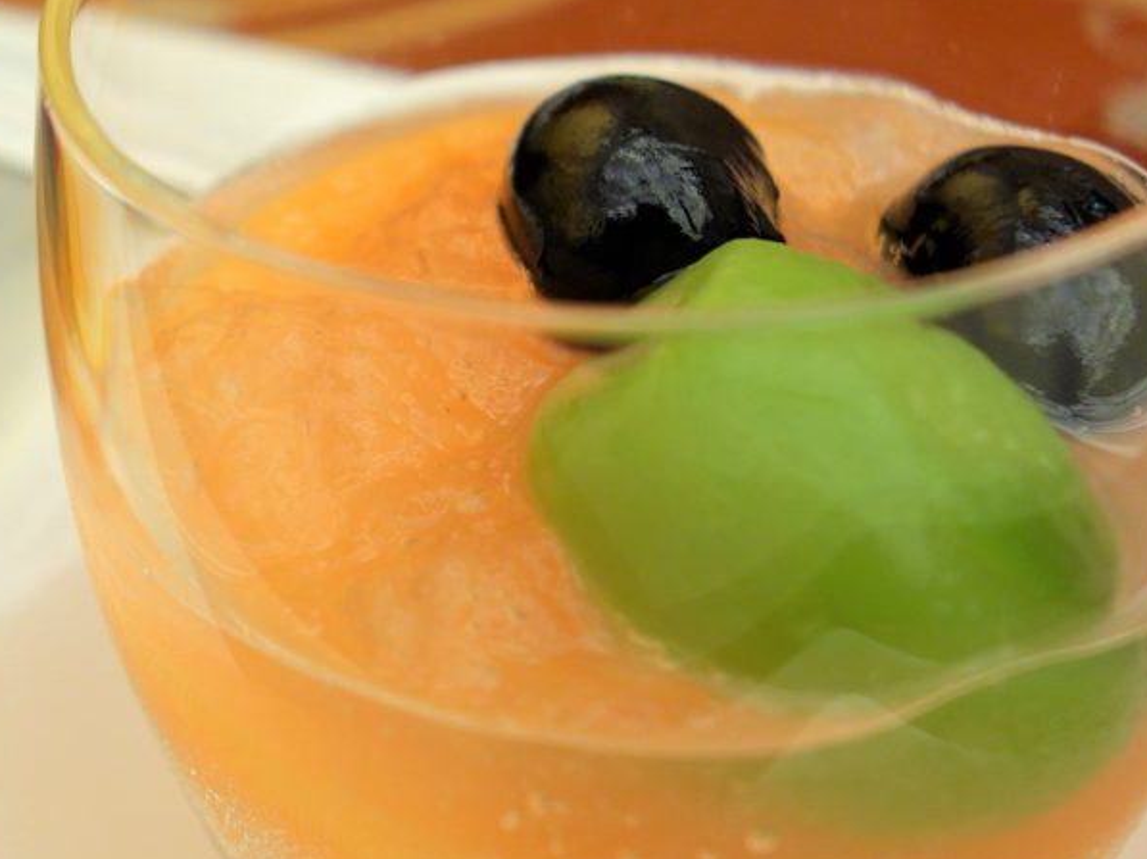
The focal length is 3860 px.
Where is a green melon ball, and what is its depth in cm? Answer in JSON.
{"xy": [846, 540], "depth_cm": 21.5}
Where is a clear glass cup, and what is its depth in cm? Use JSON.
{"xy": [713, 485], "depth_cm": 21.5}
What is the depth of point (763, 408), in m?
0.21
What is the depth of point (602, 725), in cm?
22.0
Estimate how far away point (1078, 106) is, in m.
0.26
